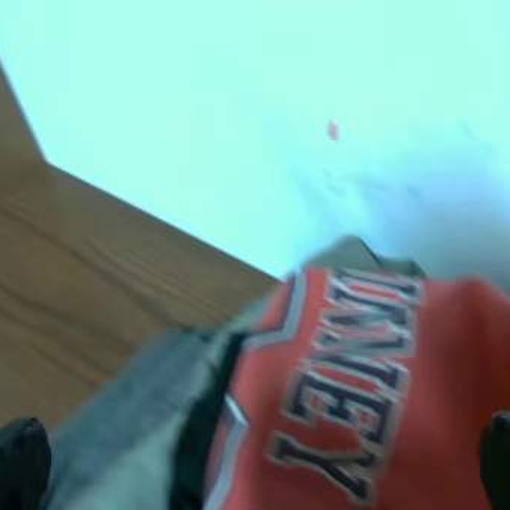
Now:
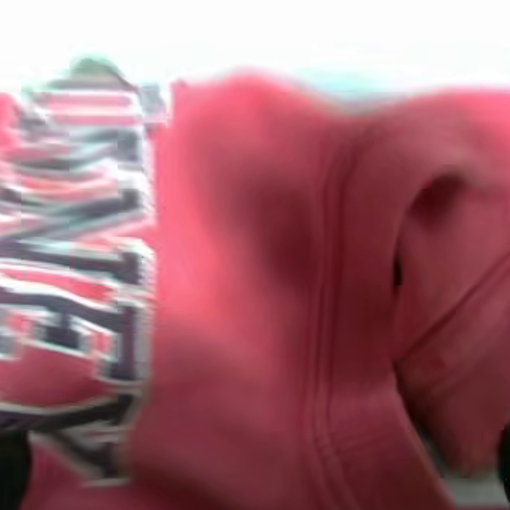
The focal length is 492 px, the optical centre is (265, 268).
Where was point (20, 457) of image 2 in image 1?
on the gripper
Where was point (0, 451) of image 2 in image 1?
on the gripper
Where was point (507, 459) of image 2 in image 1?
on the gripper
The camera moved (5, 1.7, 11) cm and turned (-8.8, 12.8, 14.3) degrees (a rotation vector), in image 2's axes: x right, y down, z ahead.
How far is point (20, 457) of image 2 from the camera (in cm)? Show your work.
Match in image 1: it moves with the camera, so can't triangulate
Depth by eye ≈ 9.2 cm
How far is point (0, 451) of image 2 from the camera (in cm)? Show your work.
Match in image 1: it moves with the camera, so can't triangulate
Depth by eye ≈ 8.5 cm
